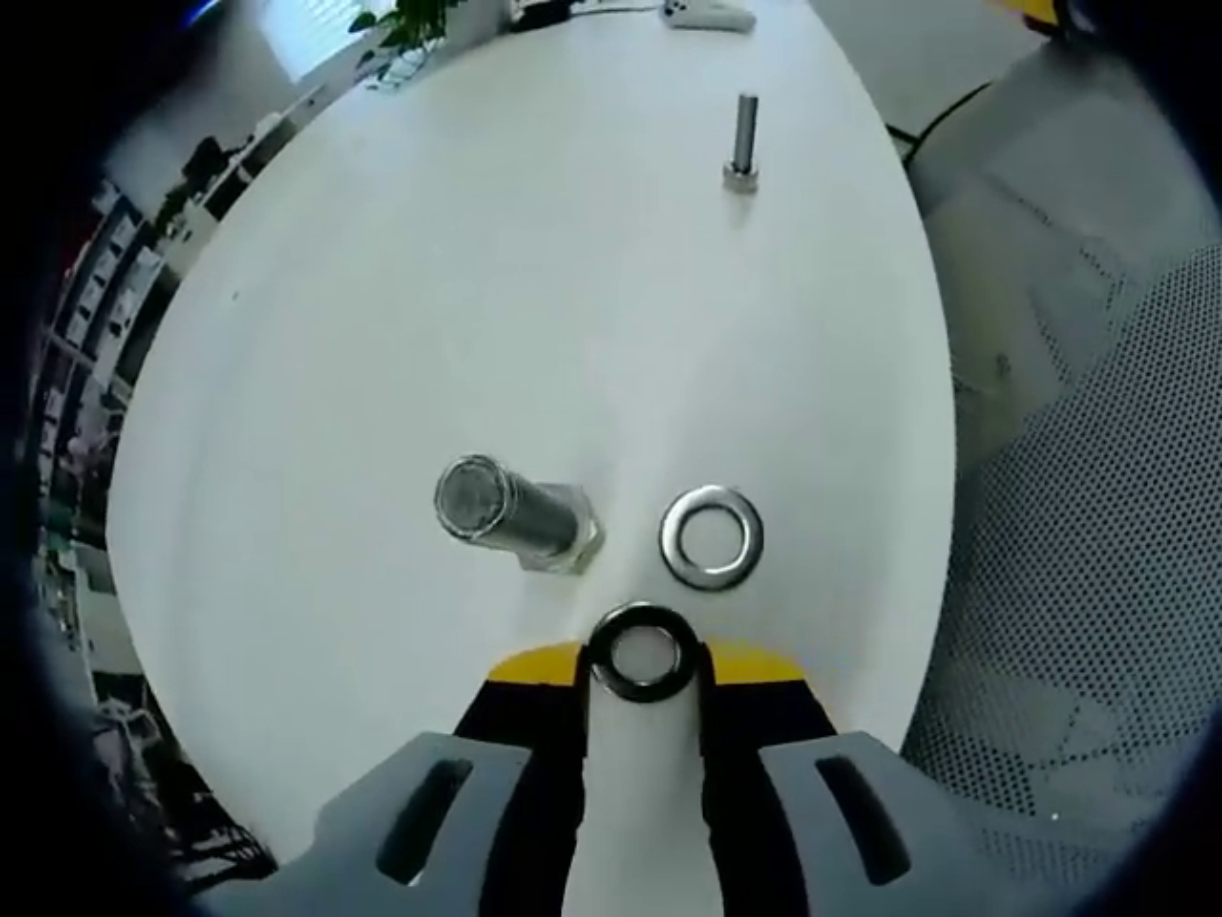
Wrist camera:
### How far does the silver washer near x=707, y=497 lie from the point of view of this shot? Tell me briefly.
Looks like 14.5 cm.

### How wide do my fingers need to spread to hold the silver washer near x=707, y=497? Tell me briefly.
Something like 3.7 cm.

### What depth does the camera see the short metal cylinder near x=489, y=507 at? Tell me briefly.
Looks like 8.0 cm.

